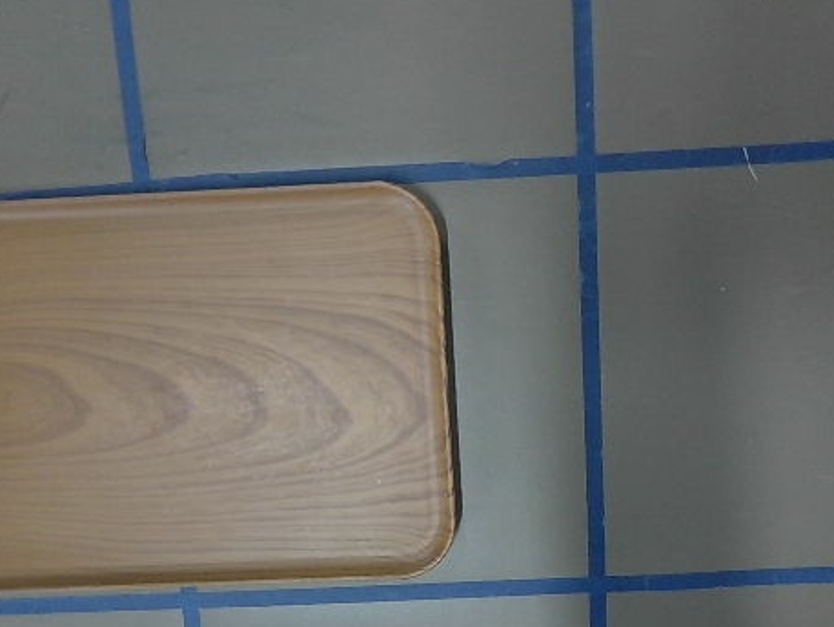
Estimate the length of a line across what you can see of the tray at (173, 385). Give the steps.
Real size ~ 22.4 cm
Edges: (161, 195), (179, 581)
Apparent size = sqrt((179 - 161)**2 + (581 - 195)**2) = 386 px
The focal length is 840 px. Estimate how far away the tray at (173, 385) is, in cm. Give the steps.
Distance from the camera = focal length * real size / apparent size = 840 * 22.4 / 386 = 48.7 cm
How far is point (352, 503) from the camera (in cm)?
49.2
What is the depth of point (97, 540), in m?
0.50
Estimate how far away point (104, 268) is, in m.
0.47
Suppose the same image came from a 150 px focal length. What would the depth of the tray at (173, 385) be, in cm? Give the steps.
Distance from the camera = focal length * real size / apparent size = 150 * 22.4 / 386 = 8.7 cm
